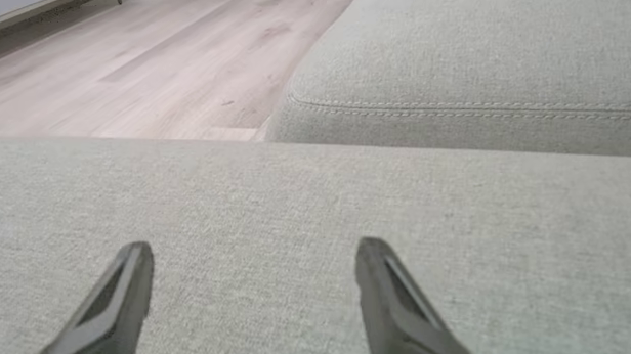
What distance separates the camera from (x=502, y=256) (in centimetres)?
17.4

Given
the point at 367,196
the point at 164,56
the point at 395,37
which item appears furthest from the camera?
the point at 164,56

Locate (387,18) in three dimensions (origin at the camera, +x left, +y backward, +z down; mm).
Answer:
(-71, -535, -158)

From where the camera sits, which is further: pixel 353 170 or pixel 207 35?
pixel 207 35

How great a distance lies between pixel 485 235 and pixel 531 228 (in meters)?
0.017

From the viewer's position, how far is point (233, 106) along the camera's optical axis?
4.387ft

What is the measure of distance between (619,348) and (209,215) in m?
0.147

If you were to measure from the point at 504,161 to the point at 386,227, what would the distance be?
0.078 meters

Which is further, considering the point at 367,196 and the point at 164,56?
the point at 164,56

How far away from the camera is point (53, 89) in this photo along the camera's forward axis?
1.657 meters

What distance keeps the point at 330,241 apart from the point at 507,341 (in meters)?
0.068

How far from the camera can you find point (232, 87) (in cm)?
146.5

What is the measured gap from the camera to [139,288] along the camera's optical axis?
0.300ft

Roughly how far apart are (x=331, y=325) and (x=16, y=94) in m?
1.845

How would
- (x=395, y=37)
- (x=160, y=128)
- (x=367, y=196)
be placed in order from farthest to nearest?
1. (x=160, y=128)
2. (x=395, y=37)
3. (x=367, y=196)

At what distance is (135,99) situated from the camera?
4.843 ft

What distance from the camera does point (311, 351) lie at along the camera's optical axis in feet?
0.458

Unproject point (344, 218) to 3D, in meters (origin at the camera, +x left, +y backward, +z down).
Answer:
(-0.011, -0.201, 0.017)

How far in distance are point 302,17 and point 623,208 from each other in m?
1.967

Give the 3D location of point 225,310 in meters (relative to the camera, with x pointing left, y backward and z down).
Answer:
(0.028, -0.156, 0.043)

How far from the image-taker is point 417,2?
56.1 centimetres

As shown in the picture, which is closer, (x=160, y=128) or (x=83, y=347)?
(x=83, y=347)

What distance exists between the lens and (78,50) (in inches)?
80.78
